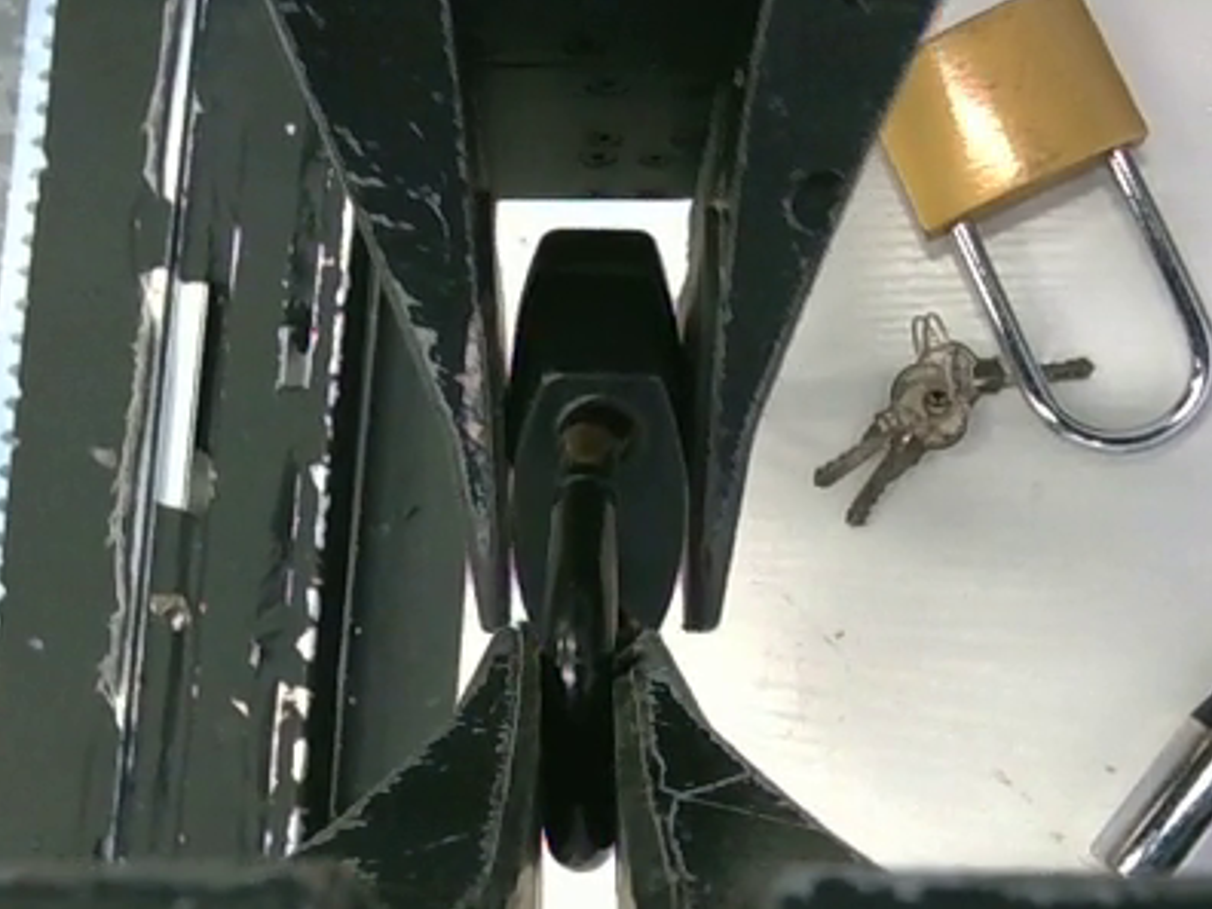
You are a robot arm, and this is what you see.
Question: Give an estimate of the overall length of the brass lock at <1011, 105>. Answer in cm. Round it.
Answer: 11 centimetres

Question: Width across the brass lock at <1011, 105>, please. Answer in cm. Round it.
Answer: 5 centimetres

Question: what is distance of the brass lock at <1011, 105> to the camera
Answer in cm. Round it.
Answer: 29 centimetres

